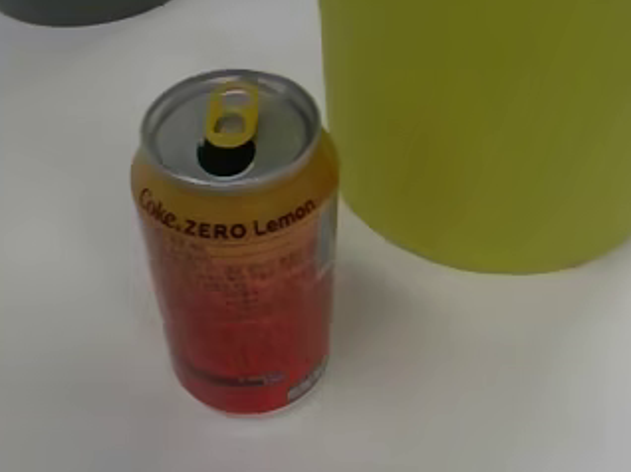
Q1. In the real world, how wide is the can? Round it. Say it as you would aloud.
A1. Six centimetres.

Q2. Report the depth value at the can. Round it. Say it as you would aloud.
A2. Twenty-three centimetres.

